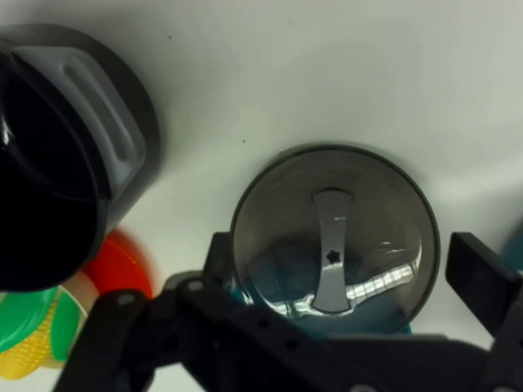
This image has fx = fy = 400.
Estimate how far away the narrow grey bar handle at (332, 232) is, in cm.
23.4
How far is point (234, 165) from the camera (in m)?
0.229
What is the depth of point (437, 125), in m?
0.203
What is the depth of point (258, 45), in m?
0.201
